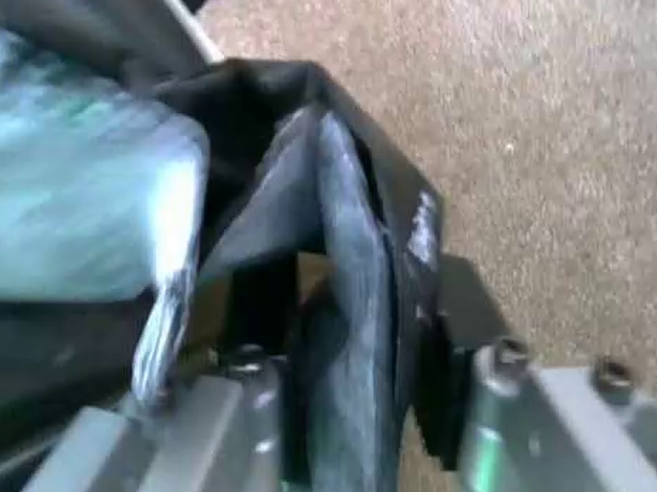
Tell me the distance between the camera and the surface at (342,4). 16.1 in
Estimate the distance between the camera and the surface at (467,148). 12.0 in
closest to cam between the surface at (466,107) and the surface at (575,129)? the surface at (575,129)
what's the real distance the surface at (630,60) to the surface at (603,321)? 4.5 in
